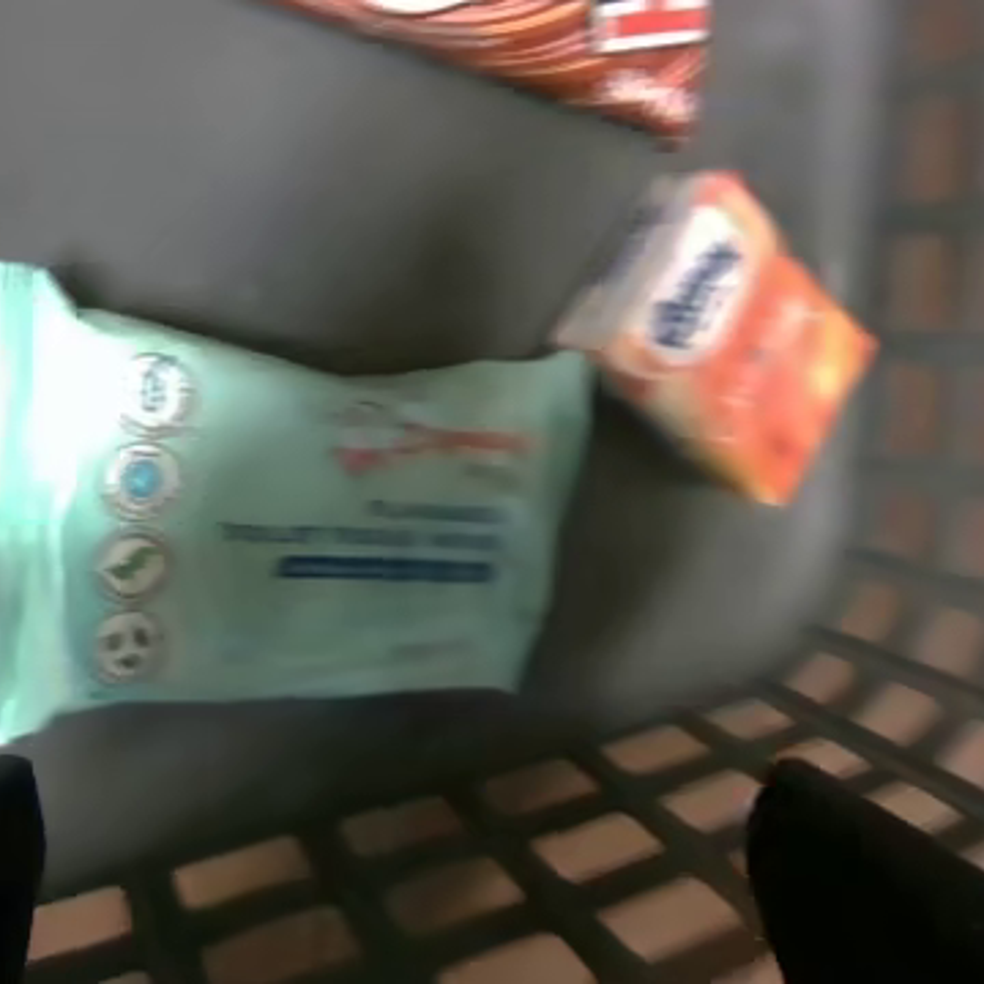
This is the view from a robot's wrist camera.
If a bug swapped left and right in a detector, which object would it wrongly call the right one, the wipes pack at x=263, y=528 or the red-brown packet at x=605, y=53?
The wipes pack
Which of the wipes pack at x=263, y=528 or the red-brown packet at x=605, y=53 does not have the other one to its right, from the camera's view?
The red-brown packet
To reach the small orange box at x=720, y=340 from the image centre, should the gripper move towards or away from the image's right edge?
Towards
